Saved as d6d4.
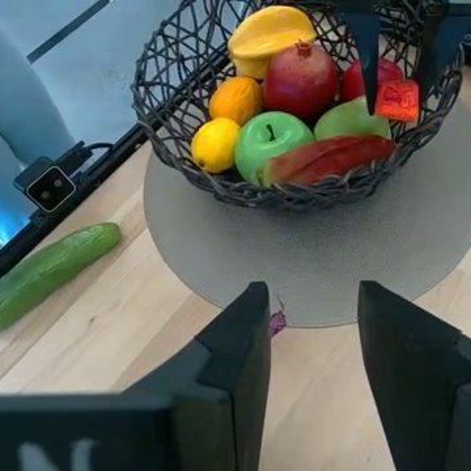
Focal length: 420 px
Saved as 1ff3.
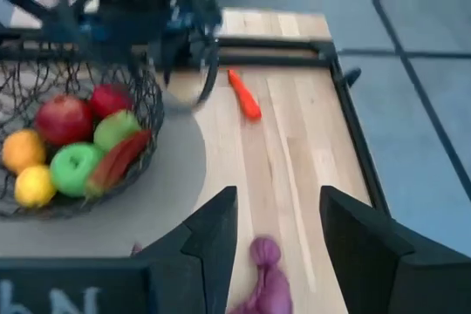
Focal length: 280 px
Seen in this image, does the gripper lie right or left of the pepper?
right
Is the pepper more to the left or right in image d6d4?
right
